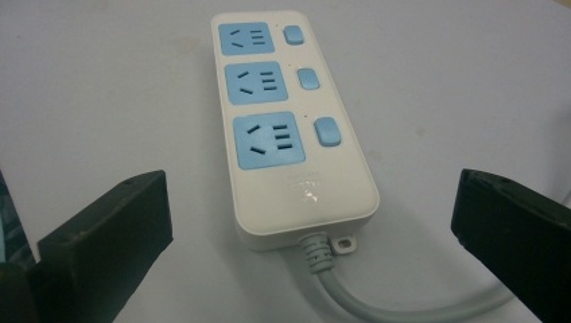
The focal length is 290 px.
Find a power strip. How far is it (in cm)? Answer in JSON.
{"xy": [303, 189], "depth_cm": 14.0}
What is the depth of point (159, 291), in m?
0.14
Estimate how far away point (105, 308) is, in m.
0.06
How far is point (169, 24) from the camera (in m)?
0.24
